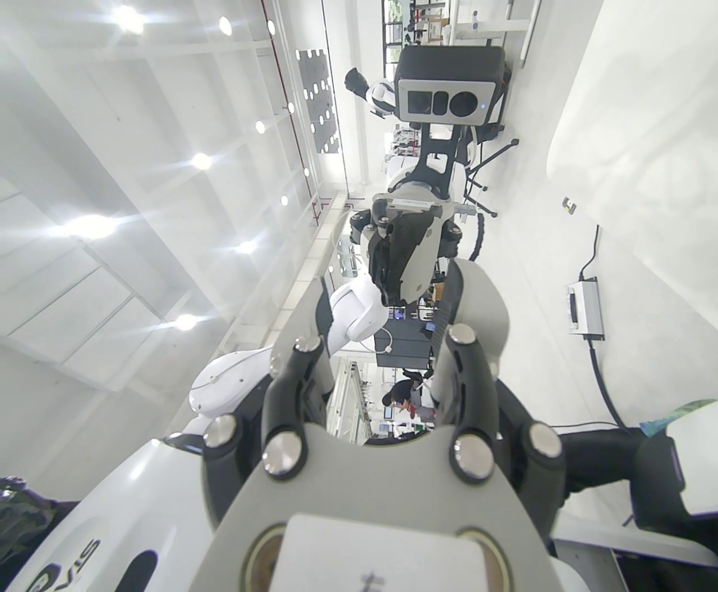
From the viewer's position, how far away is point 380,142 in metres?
6.056

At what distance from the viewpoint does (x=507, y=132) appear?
2241 mm

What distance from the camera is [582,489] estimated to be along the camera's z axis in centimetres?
68.1

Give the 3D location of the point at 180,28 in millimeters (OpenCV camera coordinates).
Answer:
(-2816, -3499, 3501)

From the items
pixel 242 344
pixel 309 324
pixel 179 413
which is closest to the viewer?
pixel 309 324

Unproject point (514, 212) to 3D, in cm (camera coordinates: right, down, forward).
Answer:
(110.6, -53.8, 206.3)

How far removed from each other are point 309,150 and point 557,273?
6.302m

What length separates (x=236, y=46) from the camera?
4173mm

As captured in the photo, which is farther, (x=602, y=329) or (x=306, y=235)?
(x=306, y=235)

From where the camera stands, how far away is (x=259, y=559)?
46mm

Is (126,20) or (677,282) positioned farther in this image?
(126,20)

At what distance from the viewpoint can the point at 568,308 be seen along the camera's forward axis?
123.9cm

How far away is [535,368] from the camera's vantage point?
63.98 inches

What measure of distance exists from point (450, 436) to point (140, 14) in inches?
212.09

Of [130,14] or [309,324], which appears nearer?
[309,324]

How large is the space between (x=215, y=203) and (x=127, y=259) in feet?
4.750

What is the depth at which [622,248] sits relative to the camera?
1.027 metres

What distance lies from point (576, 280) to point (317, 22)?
6736 mm

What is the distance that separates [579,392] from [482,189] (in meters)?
2.310

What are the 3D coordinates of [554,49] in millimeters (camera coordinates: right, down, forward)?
(1088, -1424, 1564)

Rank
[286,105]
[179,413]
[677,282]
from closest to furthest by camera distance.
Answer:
[677,282]
[179,413]
[286,105]

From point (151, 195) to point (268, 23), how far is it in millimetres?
4129

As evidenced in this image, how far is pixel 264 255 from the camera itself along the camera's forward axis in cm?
523.1
